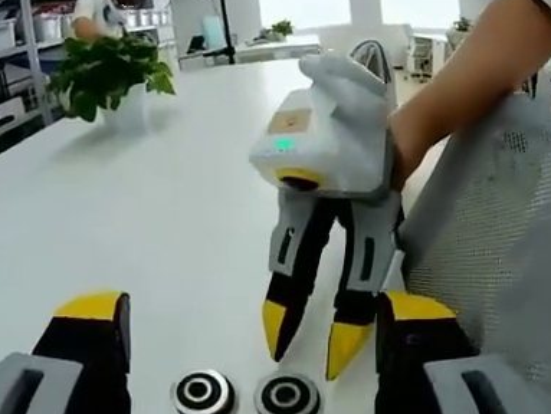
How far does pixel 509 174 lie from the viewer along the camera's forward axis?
7.59 inches

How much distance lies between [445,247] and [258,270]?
184 millimetres

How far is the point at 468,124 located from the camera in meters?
0.238

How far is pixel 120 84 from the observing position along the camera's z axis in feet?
2.130

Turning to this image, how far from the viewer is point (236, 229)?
368mm

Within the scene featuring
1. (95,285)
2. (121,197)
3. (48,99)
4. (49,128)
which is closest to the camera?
(95,285)

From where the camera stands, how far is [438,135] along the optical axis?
231 mm

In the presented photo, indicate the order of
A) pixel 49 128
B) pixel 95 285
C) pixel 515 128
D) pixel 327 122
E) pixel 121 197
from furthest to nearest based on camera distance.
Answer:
1. pixel 49 128
2. pixel 121 197
3. pixel 95 285
4. pixel 515 128
5. pixel 327 122

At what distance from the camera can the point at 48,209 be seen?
430 mm

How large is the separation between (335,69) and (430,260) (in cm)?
21.5

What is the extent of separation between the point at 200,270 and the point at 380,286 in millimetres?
196

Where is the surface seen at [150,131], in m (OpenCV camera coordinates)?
(-0.332, -0.192, 0.738)

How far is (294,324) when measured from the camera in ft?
0.707

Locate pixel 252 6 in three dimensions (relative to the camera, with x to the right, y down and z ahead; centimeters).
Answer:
(-41.8, -371.7, 477.3)

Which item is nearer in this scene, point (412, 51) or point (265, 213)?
point (265, 213)

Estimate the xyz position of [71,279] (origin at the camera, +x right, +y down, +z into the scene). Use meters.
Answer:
(-0.236, 0.096, 0.293)

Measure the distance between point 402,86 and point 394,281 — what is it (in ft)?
14.931

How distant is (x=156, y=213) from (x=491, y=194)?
402mm

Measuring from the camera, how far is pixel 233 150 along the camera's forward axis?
22.61 inches

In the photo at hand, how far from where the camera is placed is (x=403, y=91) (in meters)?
3.865

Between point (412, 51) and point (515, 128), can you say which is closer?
point (515, 128)

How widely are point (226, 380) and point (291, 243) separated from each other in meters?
0.113

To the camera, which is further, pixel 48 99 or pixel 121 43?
pixel 48 99
